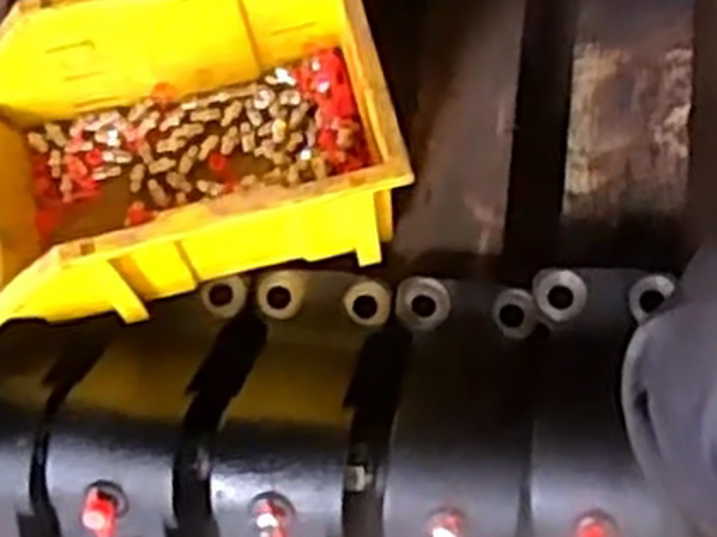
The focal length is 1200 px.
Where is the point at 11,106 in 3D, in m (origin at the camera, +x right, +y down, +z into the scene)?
(-0.201, -0.094, 0.707)

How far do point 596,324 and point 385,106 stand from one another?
16.5 cm

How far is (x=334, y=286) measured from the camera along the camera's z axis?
0.694m

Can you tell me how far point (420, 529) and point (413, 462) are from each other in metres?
0.032

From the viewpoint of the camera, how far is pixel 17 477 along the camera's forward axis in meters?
0.629

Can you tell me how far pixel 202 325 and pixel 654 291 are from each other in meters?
0.253

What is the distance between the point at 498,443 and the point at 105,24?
0.306 m

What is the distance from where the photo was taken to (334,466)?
0.609m

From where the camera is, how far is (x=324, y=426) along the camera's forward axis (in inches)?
24.49

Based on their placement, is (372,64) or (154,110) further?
(154,110)

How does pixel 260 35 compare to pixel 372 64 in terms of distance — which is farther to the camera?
pixel 260 35

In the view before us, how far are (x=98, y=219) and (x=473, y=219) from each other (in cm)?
21.7

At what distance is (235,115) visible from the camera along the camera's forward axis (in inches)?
28.43

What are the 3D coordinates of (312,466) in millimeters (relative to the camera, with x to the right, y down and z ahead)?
(-23, 98, 608)

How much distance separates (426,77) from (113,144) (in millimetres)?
195

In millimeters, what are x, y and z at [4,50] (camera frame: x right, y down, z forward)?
(-192, -119, 661)

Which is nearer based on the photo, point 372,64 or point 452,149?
point 372,64

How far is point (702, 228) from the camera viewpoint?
0.677 meters

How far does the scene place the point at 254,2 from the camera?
2.137ft

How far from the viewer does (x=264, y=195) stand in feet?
1.920

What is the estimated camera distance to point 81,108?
0.722m
